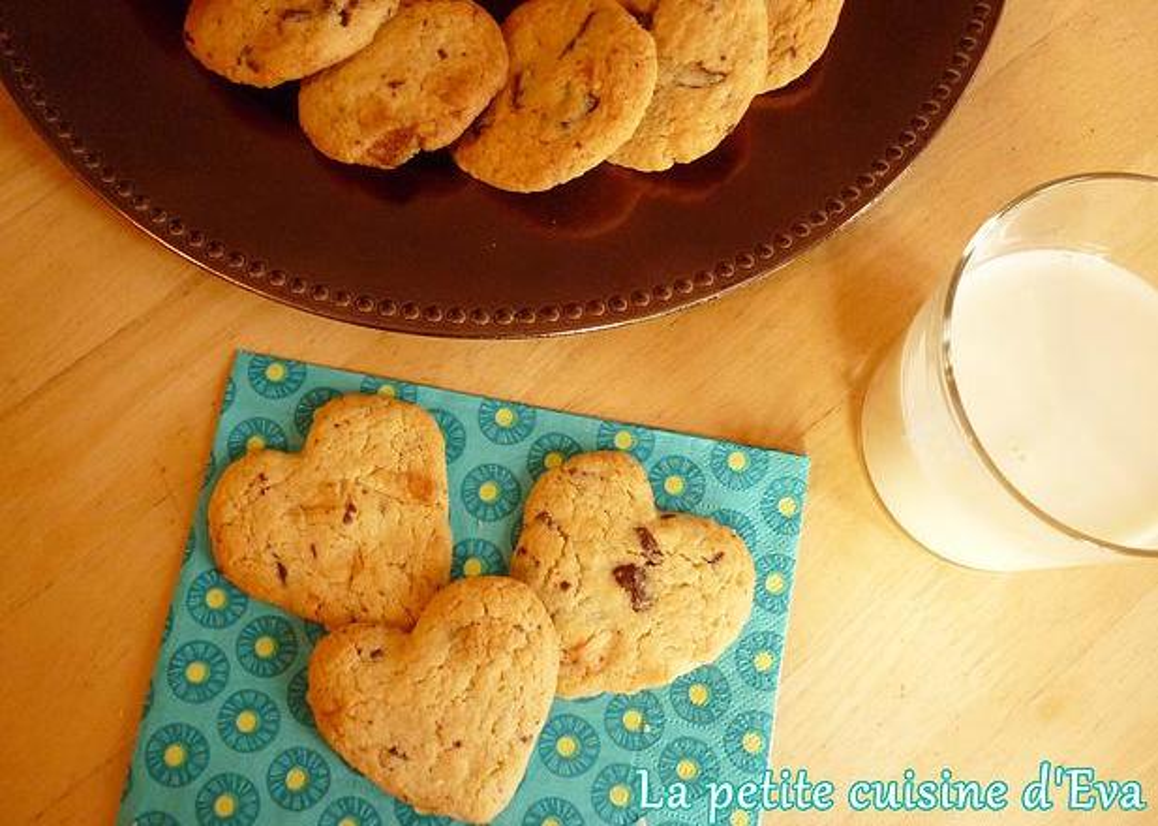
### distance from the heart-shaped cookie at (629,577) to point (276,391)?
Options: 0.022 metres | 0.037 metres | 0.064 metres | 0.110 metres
0.110 metres

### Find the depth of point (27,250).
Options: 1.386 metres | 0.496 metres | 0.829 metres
0.496 metres

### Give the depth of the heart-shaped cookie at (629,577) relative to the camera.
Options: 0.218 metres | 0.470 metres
0.470 metres

